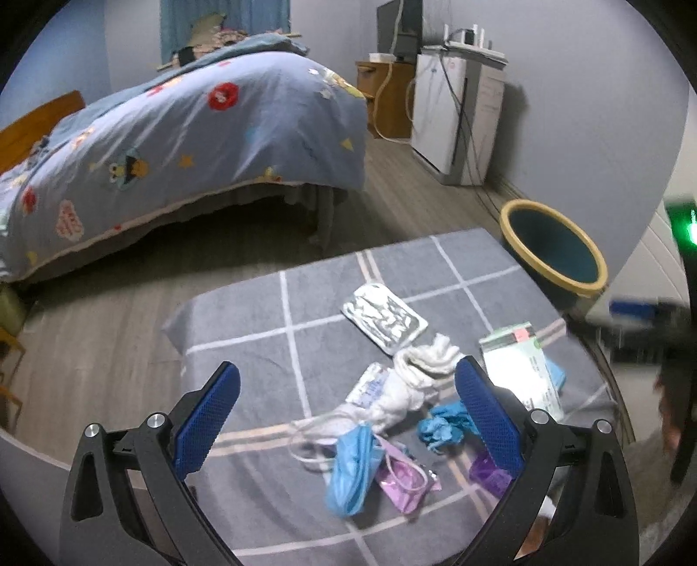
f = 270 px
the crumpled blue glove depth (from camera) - 210 mm
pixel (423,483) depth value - 178 mm
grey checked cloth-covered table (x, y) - (244,314)
